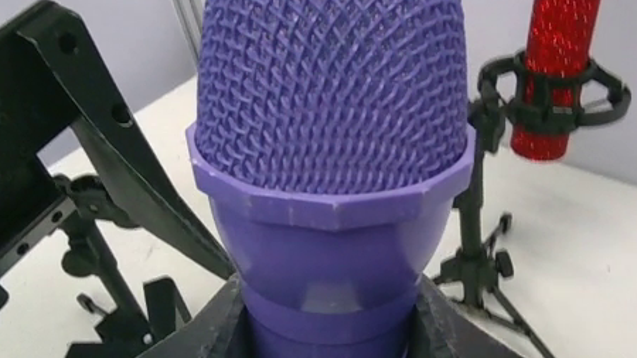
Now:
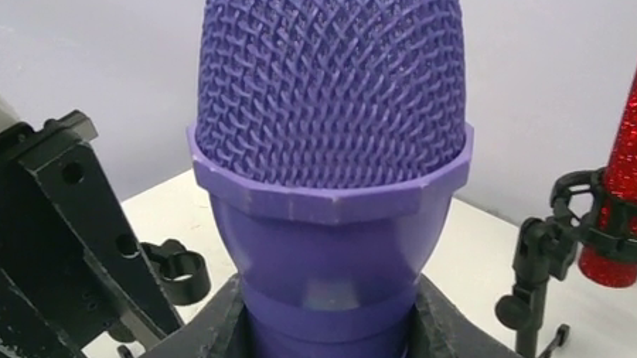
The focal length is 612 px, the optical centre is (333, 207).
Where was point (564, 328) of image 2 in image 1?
[506, 217]
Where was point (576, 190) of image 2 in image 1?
[501, 73]
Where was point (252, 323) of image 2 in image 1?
on the gripper
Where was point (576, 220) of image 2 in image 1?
[503, 101]
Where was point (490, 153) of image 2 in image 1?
hidden
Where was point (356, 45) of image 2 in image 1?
moved
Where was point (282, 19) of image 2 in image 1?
moved
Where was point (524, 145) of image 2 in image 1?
hidden
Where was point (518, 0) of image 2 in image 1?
out of view
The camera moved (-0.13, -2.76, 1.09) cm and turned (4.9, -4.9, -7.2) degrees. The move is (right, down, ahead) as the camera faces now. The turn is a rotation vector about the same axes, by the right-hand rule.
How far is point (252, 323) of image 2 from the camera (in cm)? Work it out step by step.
Same point in image 1: it moves with the camera, so can't triangulate
Depth by eye ≈ 11.7 cm
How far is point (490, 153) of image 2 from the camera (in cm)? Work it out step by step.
Same point in image 1: hidden, so can't triangulate
Depth by eye ≈ 68.6 cm
